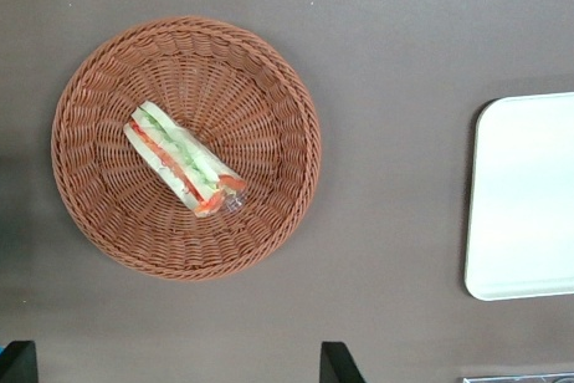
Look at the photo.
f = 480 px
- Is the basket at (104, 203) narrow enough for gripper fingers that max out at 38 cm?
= Yes
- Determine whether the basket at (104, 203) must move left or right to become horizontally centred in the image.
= right
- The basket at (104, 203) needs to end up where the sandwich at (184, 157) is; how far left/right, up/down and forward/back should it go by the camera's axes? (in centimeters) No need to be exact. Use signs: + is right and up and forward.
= 10, 5, -9
